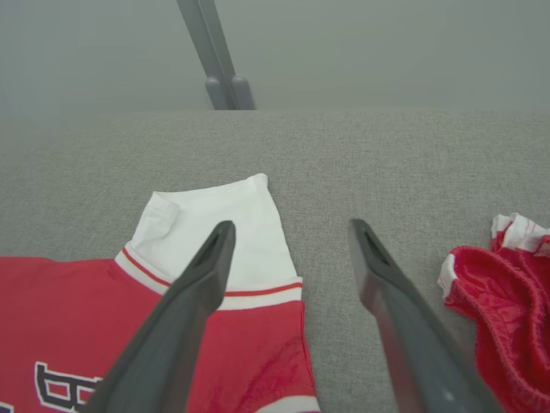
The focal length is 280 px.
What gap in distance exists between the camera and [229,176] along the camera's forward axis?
11.74 inches

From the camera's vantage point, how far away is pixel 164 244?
0.822 ft

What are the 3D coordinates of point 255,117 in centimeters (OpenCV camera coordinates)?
(-2.5, -11.5, 36.5)

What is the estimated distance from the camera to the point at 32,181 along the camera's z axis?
34.9cm

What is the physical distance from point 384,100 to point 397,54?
11.0cm

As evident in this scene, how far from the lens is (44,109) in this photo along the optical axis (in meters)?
0.834

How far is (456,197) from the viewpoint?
0.247m

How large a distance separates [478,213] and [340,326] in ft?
0.506

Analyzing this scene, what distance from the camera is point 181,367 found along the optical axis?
6.5cm

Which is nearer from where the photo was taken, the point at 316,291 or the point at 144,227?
the point at 316,291

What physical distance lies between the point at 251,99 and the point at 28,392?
0.669 m

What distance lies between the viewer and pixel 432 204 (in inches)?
9.65

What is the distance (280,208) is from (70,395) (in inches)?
8.41

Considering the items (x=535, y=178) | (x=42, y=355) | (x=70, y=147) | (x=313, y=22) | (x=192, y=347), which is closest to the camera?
(x=192, y=347)

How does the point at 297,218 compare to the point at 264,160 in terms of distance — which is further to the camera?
the point at 264,160

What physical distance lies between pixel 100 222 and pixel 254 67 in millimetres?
508

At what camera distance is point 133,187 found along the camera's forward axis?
309mm

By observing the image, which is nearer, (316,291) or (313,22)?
(316,291)

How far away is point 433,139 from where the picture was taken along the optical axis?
0.969ft

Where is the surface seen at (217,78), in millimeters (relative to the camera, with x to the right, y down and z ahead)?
(-138, -312, 682)

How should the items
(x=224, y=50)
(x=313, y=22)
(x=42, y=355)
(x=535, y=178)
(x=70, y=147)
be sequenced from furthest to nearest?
(x=224, y=50) > (x=313, y=22) > (x=70, y=147) > (x=535, y=178) > (x=42, y=355)

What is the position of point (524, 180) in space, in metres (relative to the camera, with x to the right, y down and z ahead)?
(0.230, -0.024, 0.249)

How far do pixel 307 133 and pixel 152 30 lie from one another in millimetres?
508
